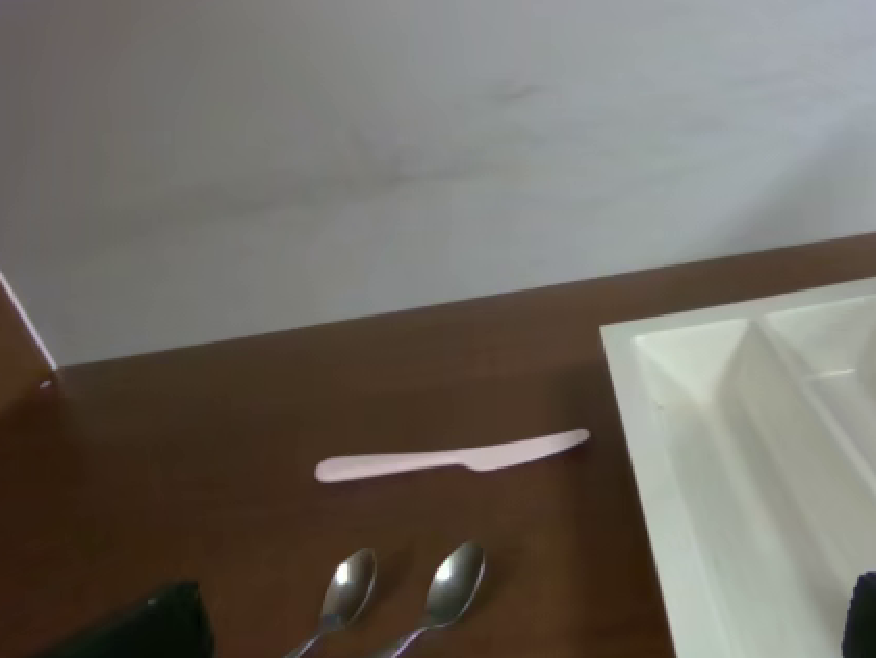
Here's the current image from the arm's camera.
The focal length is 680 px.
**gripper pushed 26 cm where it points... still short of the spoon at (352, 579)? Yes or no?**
No.

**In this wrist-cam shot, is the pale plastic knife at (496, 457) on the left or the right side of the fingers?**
Left.

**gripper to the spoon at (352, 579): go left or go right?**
Left.

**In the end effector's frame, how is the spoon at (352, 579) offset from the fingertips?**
0.089 m left, 0.165 m down, 0.183 m forward.

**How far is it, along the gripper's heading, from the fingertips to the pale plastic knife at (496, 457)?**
0.276 m.

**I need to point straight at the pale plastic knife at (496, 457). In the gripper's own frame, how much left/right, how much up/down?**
0.022 m left, 0.153 m down.

